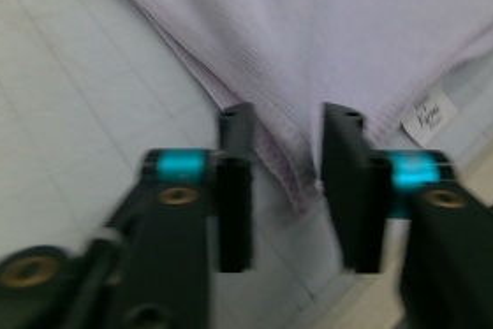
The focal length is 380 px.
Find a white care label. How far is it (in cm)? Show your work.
Location: (432, 113)
Opposite edges: (418, 104), (442, 128)
Size in pixels = √((442 − 418)² + (128 − 104)²) = 34 px
Physical size ≈ 1.3 cm
Depth = focal length × physical size / size in pixels = 380 × 1.3 / 34 = 14.5 cm
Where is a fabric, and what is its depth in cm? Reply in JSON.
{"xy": [316, 6], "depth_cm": 16.3}
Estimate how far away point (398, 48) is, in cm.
16.6
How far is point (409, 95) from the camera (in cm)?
14.5
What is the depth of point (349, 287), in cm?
10.8
